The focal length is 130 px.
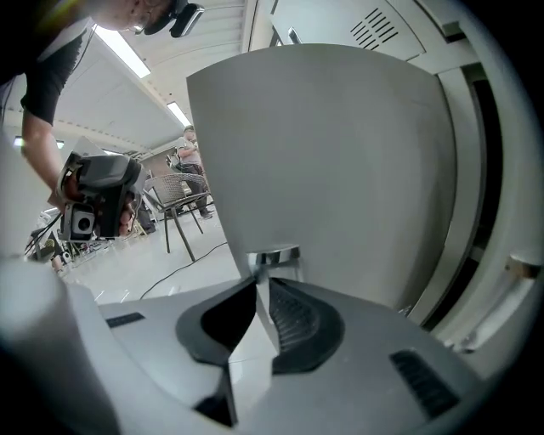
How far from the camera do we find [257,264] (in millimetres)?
102

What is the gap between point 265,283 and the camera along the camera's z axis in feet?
0.332

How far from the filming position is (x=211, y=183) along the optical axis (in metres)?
0.103
